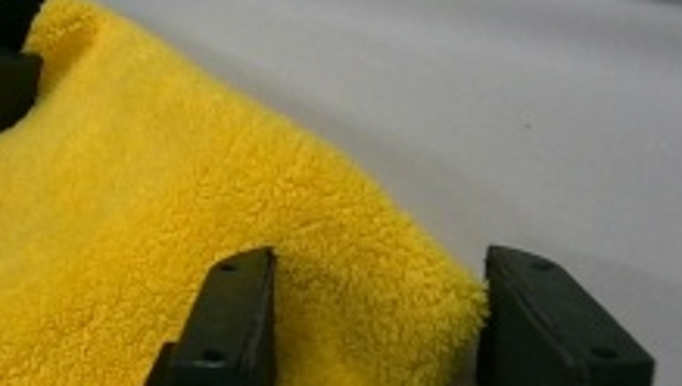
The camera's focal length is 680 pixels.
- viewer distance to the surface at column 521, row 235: 4.8 inches
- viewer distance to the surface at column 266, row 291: 3.4 inches
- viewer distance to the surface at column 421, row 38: 6.2 inches
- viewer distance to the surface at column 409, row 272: 3.7 inches
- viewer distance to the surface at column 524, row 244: 4.8 inches
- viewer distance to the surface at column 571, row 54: 5.6 inches
